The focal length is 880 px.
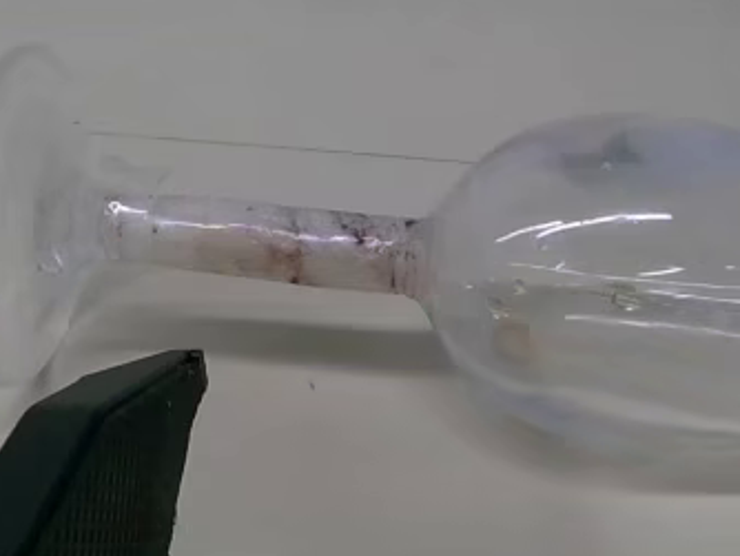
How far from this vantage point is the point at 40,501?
6.6 centimetres

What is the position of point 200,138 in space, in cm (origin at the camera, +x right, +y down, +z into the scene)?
(-5.8, -4.7, 30.4)

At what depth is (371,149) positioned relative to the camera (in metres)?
0.31

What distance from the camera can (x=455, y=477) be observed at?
0.19 meters

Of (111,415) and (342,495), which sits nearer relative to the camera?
(111,415)

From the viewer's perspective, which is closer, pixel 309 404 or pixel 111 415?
pixel 111 415

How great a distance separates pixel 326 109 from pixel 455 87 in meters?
0.06

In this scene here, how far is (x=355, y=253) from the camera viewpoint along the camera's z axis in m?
0.19

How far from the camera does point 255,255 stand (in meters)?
0.19

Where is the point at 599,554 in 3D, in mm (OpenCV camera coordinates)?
(47, 57, 175)

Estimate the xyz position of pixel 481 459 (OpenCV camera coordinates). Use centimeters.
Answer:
(2.5, 4.0, 19.2)

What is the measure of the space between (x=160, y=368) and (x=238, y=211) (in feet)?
0.35

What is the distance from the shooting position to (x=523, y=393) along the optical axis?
0.662 ft

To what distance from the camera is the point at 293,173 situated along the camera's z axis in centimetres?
29.0

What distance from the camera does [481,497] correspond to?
0.605 feet

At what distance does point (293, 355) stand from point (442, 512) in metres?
0.05

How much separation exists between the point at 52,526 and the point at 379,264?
132 mm

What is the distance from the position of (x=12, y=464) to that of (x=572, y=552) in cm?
13.1

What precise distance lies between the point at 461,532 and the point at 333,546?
0.087 ft

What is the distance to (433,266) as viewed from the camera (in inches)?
7.53
